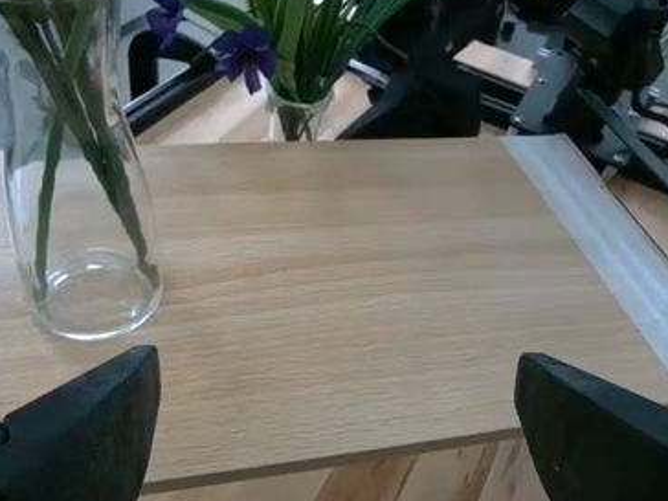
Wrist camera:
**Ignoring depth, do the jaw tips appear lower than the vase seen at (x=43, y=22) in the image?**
yes

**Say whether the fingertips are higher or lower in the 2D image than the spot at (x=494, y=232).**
lower

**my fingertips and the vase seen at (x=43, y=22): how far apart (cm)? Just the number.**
12.8

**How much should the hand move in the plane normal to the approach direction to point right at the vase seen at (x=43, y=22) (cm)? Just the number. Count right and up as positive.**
-7.8, 6.6

